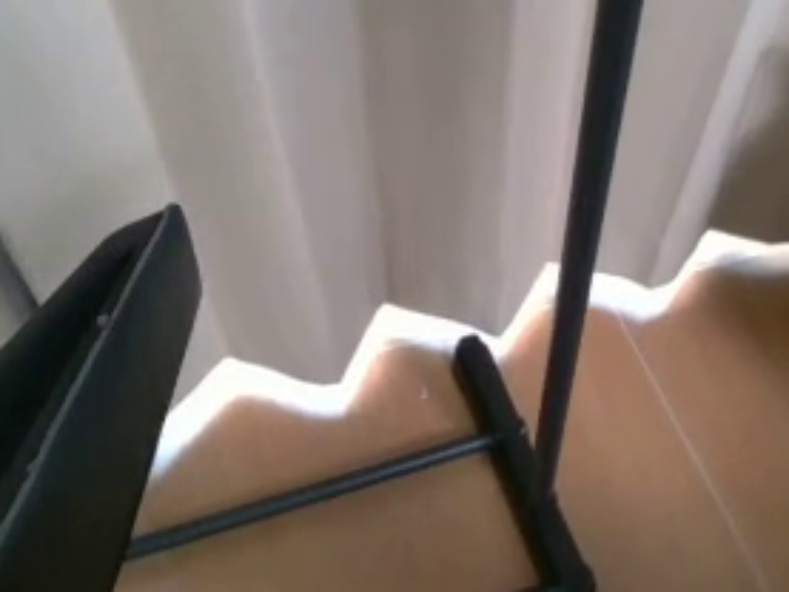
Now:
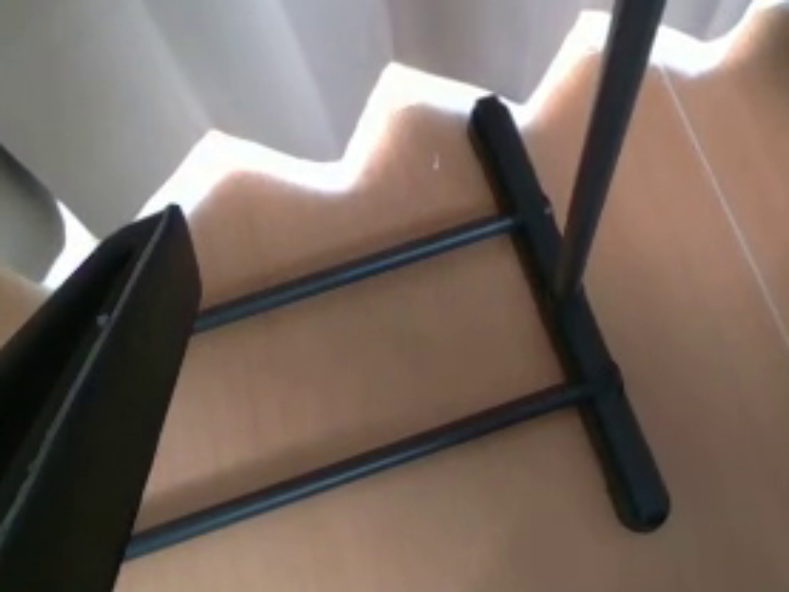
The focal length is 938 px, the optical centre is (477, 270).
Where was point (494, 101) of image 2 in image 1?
[475, 338]
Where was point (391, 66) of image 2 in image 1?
[385, 307]
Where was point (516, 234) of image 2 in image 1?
[495, 452]
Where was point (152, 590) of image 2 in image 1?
out of view
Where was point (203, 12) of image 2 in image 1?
[238, 246]
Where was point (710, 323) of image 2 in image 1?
[671, 530]
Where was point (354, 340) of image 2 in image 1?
[345, 546]
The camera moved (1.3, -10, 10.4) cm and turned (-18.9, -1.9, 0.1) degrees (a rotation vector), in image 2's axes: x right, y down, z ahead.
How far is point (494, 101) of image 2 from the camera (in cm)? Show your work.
In image 1: (475, 338)
Lens distortion: small
Without the rotation = (475, 338) rotated by (18.9, 1.9, -0.1) degrees = (507, 23)
Disparity in y = 23 - 101 = -78 px
Pixels from centre = 23 - 270 = -247 px
Depth = (focal length * move down - pixels from centre * move ahead) / disparity = (938 * (-10) - (-247) * 10.4) / (-78) = (-9380 - (-2568.8)) / (-78) = -6811.2 / (-78) = 87.3 cm
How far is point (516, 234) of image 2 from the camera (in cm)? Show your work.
In image 1: (495, 452)
Lens distortion: small
Without the rotation = (495, 452) rotated by (18.9, 1.9, -0.1) degrees = (526, 139)
Disparity in y = 139 - 234 = -95 px
Pixels from centre = 139 - 270 = -131 px
Depth = (focal length * move down - pixels from centre * move ahead) / disparity = (938 * (-10) - (-131) * 10.4) / (-95) = (-9380 - (-1362.4)) / (-95) = -8017.6 / (-95) = 84.4 cm
